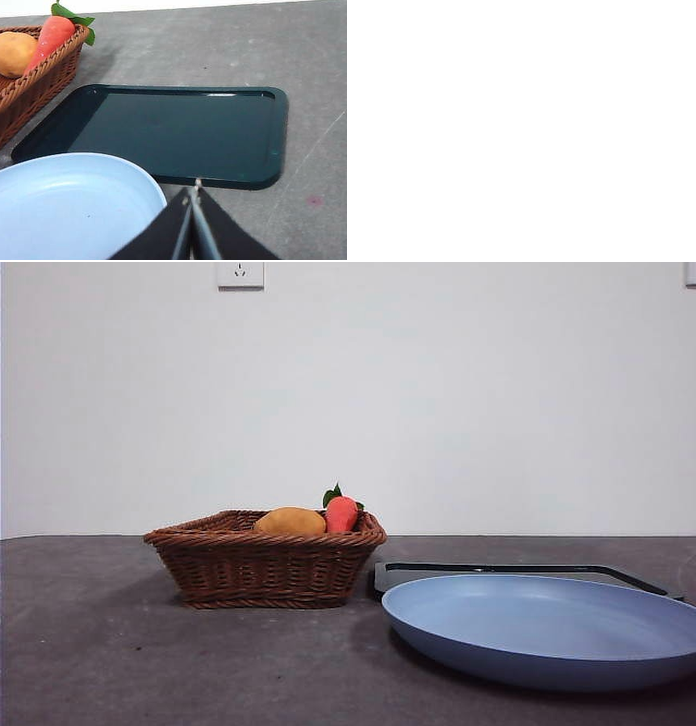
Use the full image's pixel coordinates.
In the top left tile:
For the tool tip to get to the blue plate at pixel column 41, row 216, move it 0.123 m left, 0.104 m down and 0.147 m forward.
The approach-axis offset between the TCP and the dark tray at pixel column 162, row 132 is 0.249 m.
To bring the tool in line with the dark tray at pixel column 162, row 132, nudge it left.
